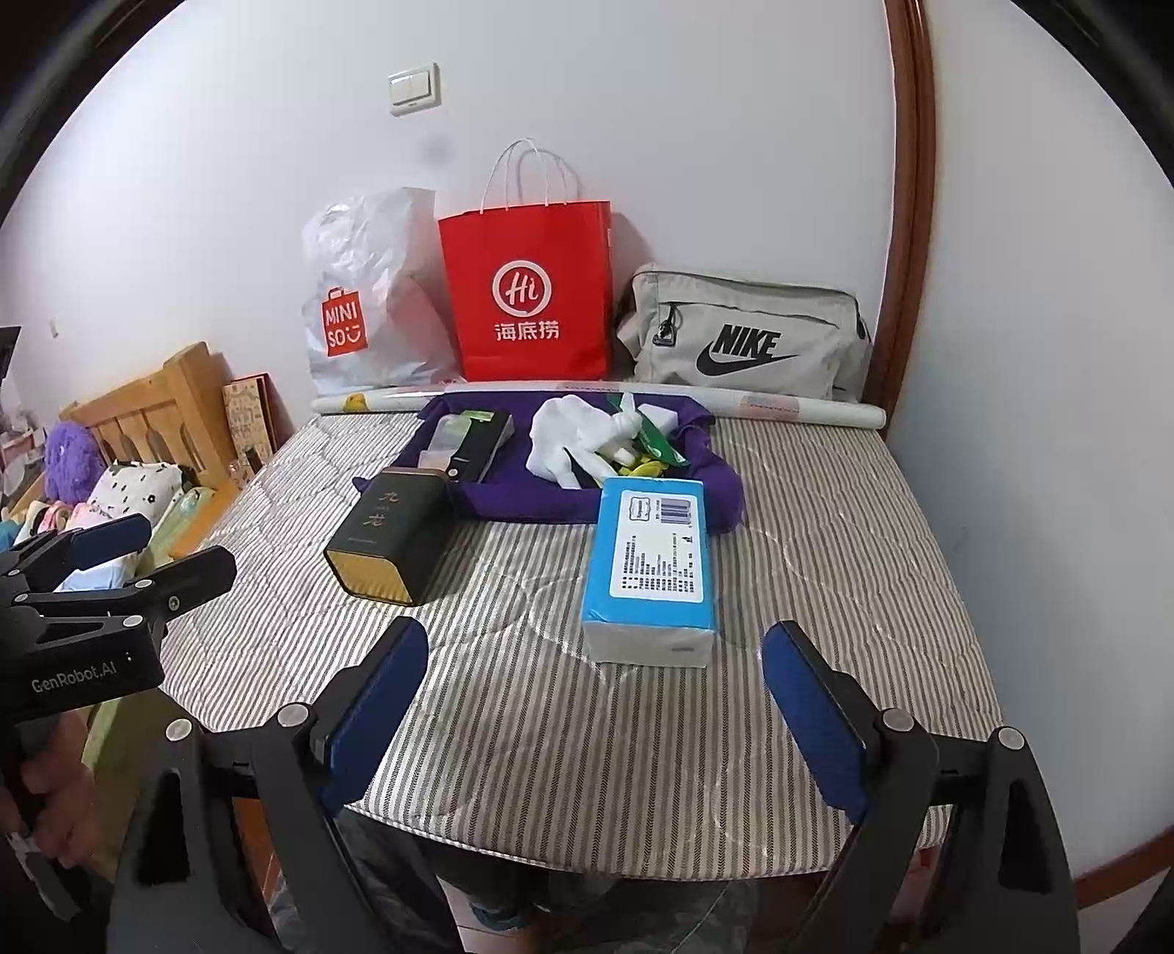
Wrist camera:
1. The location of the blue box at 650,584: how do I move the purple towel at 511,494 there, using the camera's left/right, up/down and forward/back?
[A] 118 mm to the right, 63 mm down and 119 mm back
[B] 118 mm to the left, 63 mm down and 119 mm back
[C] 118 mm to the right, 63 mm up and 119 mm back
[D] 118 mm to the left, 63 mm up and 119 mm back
[A]
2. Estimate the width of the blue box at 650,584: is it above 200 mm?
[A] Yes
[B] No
[B]
